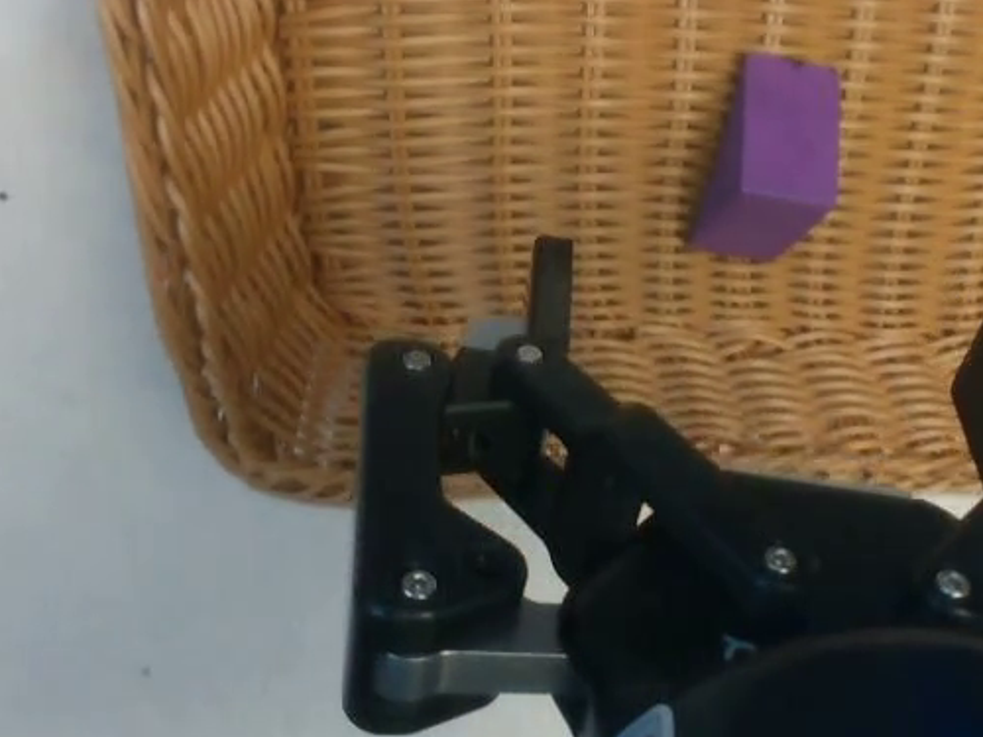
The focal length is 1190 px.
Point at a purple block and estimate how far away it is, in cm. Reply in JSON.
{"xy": [775, 175], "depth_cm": 32.2}
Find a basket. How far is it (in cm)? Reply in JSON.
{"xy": [354, 156], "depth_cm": 33.1}
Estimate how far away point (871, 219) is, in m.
0.36
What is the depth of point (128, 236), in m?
0.35
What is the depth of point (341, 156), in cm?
33.1
